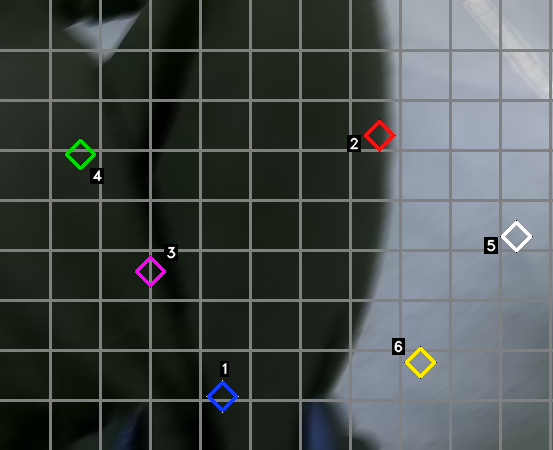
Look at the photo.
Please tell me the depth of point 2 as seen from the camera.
154 mm
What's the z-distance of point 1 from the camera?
104 mm
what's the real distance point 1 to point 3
42 mm
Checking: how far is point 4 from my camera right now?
130 mm
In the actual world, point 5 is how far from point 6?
67 mm
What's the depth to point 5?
137 mm
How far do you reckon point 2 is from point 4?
112 mm
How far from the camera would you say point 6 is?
113 mm
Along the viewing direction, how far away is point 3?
115 mm
